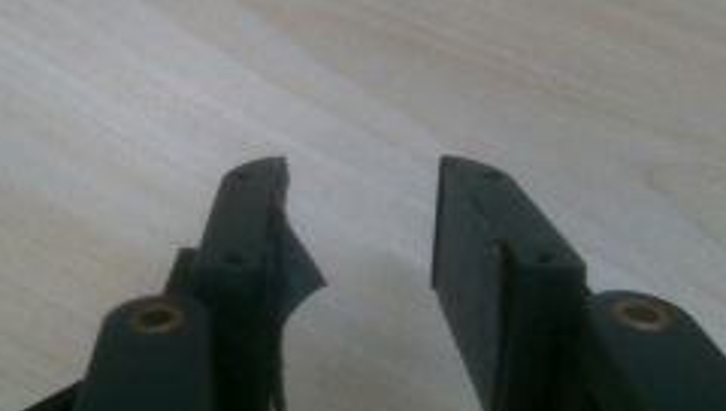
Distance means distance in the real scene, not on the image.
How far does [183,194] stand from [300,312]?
36 millimetres

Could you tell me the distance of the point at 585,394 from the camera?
7.4cm

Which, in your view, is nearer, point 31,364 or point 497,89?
point 31,364

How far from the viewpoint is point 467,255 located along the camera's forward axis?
0.298 feet

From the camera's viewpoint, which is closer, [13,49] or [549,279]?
[549,279]

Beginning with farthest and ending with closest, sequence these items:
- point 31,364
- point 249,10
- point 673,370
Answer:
point 249,10 > point 31,364 > point 673,370

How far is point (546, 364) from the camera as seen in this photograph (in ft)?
0.259

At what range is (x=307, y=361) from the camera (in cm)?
13.6

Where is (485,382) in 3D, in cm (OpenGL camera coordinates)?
(1.5, -2.2, -8.4)

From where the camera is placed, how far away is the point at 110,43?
14.7 centimetres

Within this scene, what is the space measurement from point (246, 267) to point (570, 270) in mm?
36

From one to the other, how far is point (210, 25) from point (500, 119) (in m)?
0.070

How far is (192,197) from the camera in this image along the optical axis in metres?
0.141

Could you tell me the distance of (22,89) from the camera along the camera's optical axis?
5.65 inches

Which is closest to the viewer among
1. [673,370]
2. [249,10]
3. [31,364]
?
[673,370]

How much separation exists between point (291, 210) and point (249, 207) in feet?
0.183

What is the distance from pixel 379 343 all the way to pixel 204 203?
47 millimetres

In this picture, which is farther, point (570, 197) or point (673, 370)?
point (570, 197)

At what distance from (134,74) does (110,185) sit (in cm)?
2.7

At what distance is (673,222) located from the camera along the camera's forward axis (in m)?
0.148

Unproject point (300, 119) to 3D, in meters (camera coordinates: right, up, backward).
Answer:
(-0.014, 0.020, -0.147)

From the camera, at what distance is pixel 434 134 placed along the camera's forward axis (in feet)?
0.487

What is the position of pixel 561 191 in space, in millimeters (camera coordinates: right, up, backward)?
(43, 3, -148)
